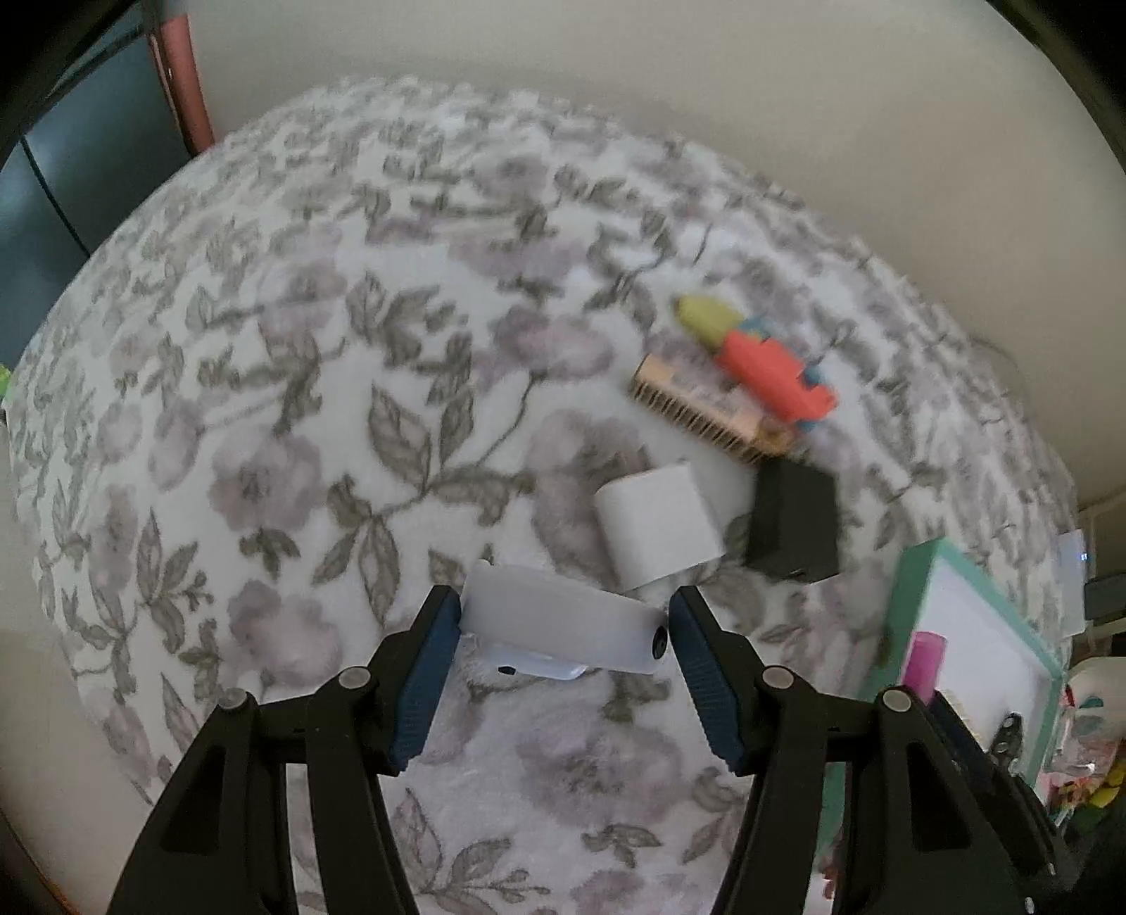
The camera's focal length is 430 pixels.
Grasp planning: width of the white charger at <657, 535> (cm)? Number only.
4.4
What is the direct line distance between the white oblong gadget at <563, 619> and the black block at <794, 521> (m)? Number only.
0.124
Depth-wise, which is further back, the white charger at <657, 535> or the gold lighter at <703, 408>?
gold lighter
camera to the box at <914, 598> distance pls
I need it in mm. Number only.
165
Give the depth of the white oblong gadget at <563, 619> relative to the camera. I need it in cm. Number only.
9.9
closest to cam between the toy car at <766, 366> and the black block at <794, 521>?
black block
